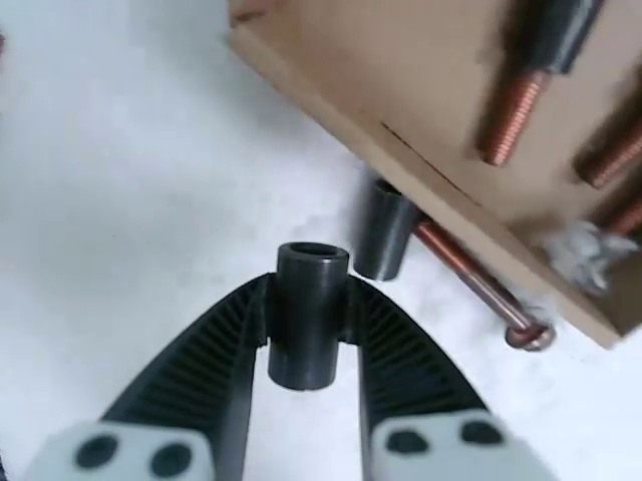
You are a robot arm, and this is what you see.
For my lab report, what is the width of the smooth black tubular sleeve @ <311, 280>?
1.9 centimeters.
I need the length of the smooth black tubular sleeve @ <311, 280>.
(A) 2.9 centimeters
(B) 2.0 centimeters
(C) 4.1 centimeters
C
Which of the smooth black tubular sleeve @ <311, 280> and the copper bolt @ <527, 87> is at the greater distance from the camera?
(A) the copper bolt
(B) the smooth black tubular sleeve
A
